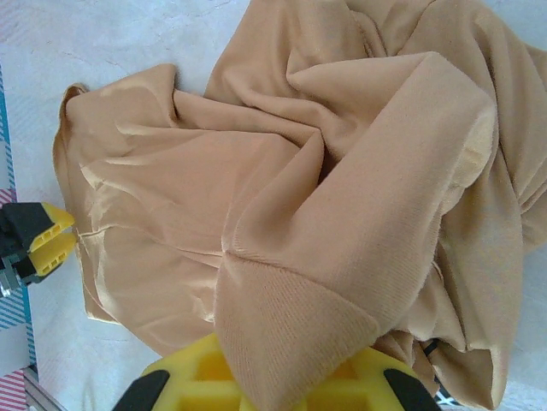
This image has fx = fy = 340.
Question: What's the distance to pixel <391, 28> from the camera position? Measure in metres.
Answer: 0.179 m.

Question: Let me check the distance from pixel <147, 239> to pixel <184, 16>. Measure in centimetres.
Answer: 19.5 cm.

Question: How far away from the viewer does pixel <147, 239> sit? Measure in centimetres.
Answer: 30.8 cm.

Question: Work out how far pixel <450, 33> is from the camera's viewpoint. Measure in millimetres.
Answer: 160 mm.

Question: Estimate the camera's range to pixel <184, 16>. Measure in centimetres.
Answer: 27.7 cm.

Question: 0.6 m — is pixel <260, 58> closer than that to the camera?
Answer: Yes.

